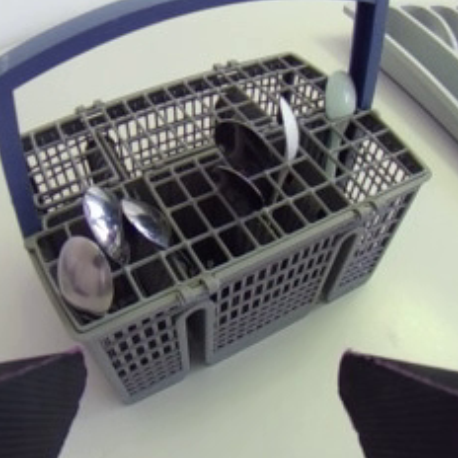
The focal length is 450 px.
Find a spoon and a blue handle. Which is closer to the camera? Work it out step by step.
Spoon: at (83, 275), depth ≈ 17.6 cm
Blue handle: at (154, 6), depth ≈ 14.8 cm
Compare the depths: 14.8 < 17.6
Answer: blue handle
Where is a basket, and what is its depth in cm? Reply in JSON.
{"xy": [259, 263], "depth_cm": 20.6}
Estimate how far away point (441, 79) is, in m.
0.49
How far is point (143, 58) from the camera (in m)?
0.52
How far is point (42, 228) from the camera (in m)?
0.21
